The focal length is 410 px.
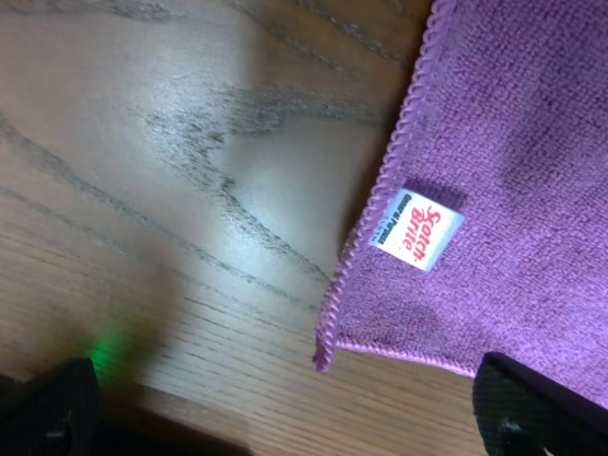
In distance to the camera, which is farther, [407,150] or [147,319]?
[147,319]

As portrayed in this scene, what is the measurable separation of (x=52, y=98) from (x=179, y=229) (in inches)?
2.25

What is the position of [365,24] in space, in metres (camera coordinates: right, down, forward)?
(0.016, -0.053, 0.107)

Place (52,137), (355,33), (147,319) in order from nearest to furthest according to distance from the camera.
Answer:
(355,33) → (52,137) → (147,319)

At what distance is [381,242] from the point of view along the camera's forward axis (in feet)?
0.428

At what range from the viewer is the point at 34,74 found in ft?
0.387

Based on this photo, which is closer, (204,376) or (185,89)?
(185,89)

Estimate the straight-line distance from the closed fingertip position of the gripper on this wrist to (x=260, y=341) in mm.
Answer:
79

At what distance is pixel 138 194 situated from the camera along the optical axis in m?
0.138

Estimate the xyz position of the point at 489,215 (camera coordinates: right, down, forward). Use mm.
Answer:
(58, -4, 132)

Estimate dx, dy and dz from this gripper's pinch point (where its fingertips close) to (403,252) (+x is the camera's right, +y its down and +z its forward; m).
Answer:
(0.038, -0.026, 0.035)

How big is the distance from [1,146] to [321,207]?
0.109 meters

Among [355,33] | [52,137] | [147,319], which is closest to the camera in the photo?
[355,33]

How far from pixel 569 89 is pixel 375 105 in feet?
0.163

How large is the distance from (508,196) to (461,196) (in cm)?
1.4

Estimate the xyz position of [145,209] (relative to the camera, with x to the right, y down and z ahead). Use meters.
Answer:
(-0.056, -0.006, 0.141)

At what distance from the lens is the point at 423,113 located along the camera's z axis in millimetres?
115

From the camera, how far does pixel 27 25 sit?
0.364ft

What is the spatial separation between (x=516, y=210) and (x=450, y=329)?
51 mm

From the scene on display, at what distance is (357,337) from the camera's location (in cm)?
14.9

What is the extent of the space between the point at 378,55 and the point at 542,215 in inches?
2.81

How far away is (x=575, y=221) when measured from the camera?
13.1 centimetres

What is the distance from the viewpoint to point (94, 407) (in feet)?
0.311

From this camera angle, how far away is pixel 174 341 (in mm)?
176

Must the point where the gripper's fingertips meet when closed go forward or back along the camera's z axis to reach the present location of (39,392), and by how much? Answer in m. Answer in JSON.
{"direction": "back", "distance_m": 0.022}

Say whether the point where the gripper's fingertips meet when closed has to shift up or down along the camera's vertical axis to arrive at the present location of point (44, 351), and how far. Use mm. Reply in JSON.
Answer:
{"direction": "down", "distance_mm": 25}

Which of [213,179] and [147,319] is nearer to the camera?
[213,179]
